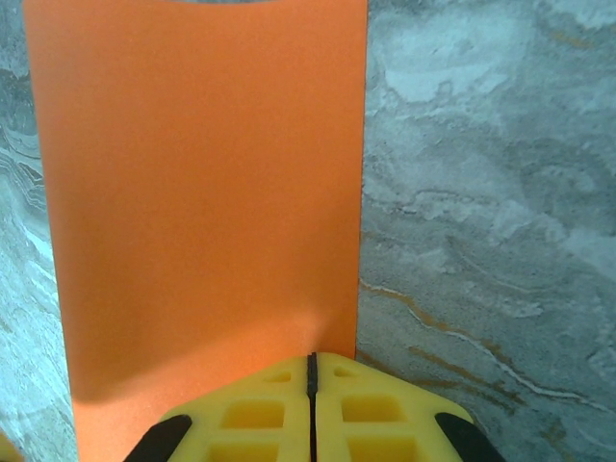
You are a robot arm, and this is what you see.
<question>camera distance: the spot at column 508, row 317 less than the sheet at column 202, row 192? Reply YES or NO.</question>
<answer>YES</answer>
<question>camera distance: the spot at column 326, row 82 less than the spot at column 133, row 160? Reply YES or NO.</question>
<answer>YES</answer>
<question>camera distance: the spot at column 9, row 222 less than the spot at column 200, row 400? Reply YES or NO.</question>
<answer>NO</answer>
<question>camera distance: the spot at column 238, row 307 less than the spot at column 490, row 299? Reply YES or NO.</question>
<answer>NO</answer>
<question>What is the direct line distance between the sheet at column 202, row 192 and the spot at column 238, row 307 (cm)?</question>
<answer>3.2</answer>
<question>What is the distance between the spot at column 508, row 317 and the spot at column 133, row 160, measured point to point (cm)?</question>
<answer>10.4</answer>
